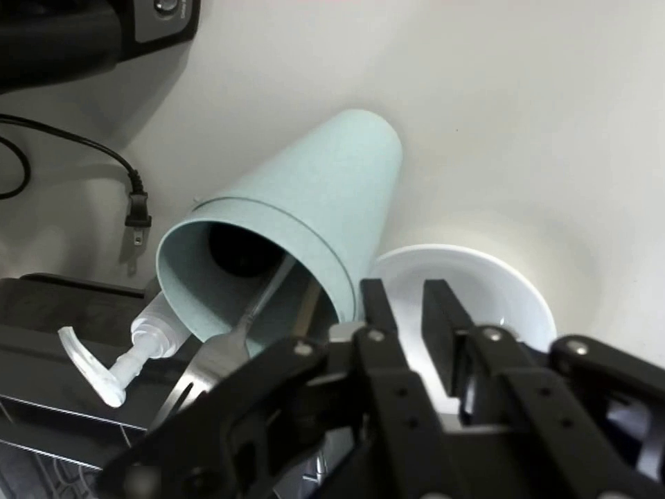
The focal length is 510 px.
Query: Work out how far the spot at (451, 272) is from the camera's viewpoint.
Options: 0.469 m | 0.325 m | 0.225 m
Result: 0.325 m
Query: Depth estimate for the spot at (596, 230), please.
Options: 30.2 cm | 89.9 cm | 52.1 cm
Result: 30.2 cm
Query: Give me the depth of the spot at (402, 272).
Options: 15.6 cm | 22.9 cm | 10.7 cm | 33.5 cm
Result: 33.5 cm
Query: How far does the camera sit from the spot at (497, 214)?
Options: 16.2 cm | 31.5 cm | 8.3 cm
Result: 31.5 cm
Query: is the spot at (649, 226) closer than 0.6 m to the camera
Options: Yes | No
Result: Yes
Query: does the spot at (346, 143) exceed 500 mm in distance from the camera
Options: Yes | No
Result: No
